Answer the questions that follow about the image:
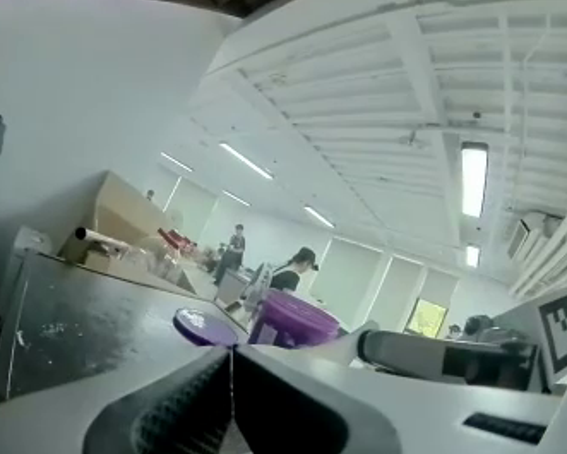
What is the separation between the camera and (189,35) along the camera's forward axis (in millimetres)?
1330

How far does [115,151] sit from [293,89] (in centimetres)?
180.2

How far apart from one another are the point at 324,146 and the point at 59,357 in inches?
133.25

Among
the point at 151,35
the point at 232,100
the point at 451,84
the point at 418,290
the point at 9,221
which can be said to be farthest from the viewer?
the point at 418,290

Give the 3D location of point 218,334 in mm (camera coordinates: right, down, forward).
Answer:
(-141, 248, 551)

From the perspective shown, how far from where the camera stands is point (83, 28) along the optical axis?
86.6cm

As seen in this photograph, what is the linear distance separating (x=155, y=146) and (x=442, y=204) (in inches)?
139.53

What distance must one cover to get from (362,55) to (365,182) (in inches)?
88.99

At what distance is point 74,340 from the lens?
26.7 centimetres

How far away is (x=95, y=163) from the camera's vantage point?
3.823 feet

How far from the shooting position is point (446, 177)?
2375 millimetres

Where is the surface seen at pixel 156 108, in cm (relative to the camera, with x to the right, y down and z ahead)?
(-74.3, -72.5, 134.7)

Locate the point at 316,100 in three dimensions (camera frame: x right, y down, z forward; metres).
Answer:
(0.350, -1.238, 2.424)

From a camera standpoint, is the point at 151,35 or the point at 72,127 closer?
the point at 72,127

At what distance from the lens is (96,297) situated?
1.372ft

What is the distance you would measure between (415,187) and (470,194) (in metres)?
1.266

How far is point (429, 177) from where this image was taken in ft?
9.643

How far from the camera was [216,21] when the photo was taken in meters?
1.430

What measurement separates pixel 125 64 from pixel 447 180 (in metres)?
2.839

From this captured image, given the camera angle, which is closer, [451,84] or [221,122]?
[451,84]

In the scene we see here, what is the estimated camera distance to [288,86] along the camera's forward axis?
2.334 meters

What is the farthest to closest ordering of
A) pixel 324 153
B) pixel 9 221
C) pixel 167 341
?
pixel 324 153 → pixel 9 221 → pixel 167 341
